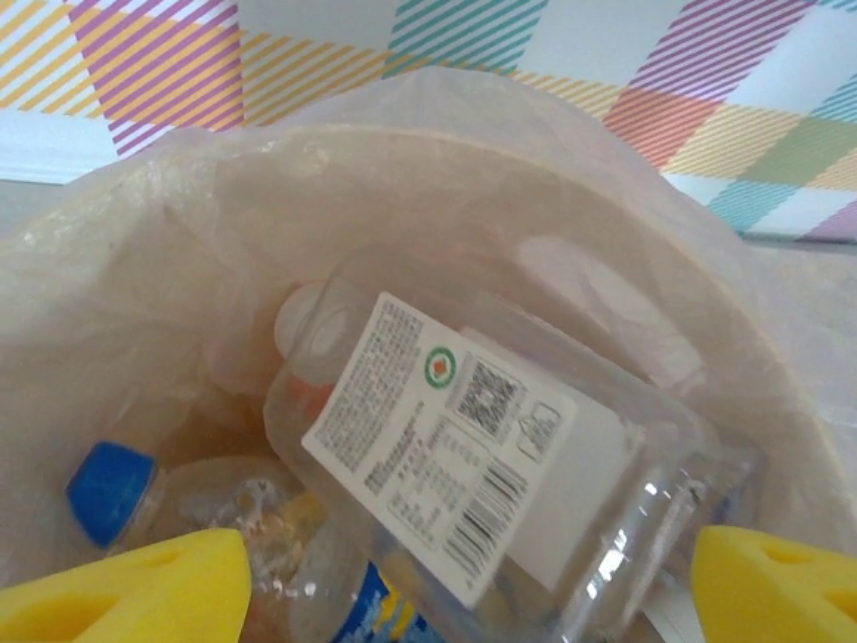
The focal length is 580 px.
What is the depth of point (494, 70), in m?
0.388
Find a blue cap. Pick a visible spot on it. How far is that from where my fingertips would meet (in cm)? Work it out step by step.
Where the fingertips would meet: pixel (469, 558), depth: about 9.3 cm
Blue cap: pixel (107, 492), depth: about 17.6 cm
Forward = object depth - fingertip depth = 17.6 - 9.3 = 8.3 cm
Right of the fingertips: about -11.0 cm
Down from the fingertips: about 1.2 cm
Total distance = sqrt(forward^2 + right^2 + down^2) = sqrt(8.3^2 + (-11.0)^2 + 1.2^2) = 13.8 cm
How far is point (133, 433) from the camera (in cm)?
21.0
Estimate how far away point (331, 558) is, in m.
0.204
